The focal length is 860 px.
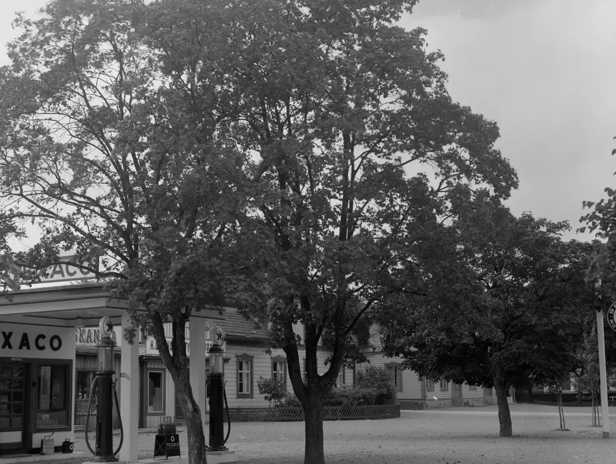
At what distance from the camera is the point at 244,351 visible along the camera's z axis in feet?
144

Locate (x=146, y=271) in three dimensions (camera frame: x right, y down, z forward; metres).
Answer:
(-2.48, 0.61, 13.16)

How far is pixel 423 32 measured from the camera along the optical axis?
17.2m

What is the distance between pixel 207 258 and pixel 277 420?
28.5 meters

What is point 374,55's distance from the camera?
53.2 ft

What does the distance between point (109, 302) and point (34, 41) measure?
16.2 feet

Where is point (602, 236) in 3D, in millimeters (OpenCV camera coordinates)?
(3531, 53, 10491)

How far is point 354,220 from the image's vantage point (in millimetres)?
16854

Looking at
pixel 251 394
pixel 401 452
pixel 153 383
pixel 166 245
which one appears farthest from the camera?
pixel 251 394

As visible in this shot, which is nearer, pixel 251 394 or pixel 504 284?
pixel 504 284

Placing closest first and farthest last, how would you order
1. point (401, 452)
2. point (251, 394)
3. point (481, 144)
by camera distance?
point (481, 144) → point (401, 452) → point (251, 394)

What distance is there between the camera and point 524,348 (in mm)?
25529

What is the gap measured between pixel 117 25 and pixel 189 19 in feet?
4.91

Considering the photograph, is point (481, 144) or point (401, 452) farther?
point (401, 452)

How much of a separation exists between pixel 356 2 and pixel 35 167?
7.24 metres

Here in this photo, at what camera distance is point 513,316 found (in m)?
25.9

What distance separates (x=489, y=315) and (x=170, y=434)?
7.97 m

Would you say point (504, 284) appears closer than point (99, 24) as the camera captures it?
No

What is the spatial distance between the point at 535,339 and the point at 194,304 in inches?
603

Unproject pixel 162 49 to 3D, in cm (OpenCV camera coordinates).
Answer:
(-244, -306, 1444)

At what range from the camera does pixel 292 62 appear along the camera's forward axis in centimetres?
1424

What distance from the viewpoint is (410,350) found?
95.0 feet

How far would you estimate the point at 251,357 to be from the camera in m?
44.1
